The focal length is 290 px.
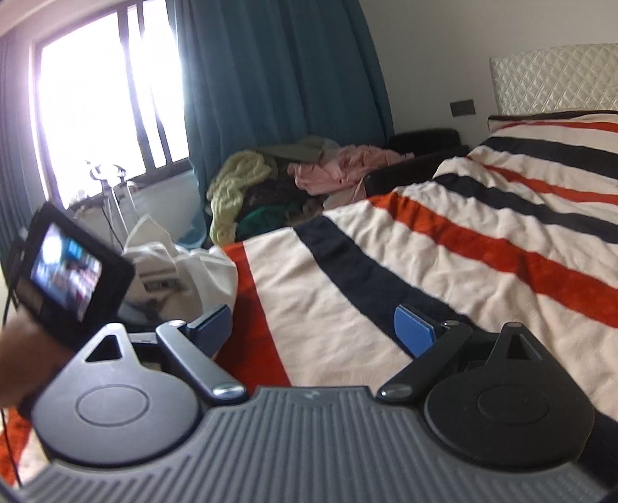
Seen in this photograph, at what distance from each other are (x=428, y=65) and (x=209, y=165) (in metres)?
1.502

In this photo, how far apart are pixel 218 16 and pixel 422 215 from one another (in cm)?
181.6

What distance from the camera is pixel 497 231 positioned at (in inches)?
17.82

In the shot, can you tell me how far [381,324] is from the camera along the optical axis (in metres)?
0.328

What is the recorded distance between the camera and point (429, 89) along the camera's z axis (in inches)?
61.92

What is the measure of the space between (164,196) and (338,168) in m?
1.072

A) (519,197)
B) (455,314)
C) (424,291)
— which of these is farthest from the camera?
(519,197)

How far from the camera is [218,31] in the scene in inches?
55.77

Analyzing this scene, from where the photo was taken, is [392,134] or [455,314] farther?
[392,134]

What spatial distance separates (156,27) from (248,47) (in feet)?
2.511

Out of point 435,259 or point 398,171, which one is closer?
point 435,259

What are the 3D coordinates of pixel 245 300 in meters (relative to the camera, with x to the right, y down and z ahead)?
(-0.115, 0.098, 0.463)

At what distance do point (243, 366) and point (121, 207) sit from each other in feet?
5.253

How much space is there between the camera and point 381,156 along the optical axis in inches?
58.12

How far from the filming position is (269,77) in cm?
163.7

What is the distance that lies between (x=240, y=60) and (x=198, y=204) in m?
0.961

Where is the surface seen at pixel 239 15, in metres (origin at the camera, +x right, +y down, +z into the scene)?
(-0.497, -1.498, 1.430)

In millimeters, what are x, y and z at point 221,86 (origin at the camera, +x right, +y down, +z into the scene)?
(-569, -949, 1524)

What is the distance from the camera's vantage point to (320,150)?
5.176 feet

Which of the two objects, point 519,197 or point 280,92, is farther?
point 280,92

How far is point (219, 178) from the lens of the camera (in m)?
1.534

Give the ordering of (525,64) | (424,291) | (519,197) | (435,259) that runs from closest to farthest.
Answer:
(424,291) → (435,259) → (519,197) → (525,64)

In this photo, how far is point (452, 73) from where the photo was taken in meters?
1.340
